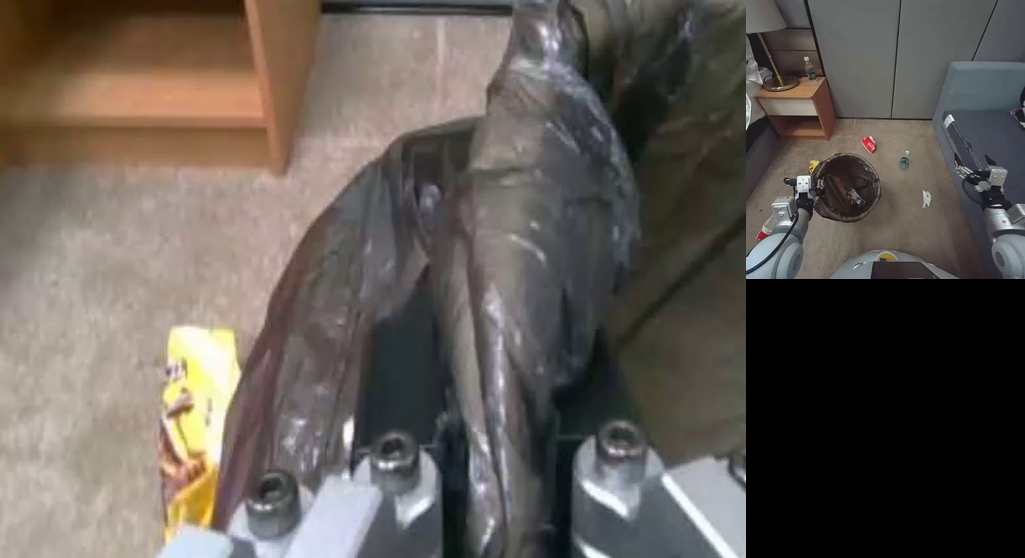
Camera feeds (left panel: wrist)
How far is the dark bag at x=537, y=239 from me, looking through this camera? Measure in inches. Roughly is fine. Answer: 5 in.
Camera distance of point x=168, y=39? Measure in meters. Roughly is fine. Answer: 0.92 m.
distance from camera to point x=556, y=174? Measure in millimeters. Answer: 137 mm.
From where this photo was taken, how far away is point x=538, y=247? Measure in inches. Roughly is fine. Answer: 5 in.
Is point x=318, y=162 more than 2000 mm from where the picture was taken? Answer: No.
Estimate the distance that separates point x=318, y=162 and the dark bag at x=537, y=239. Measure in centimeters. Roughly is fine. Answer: 74 cm.
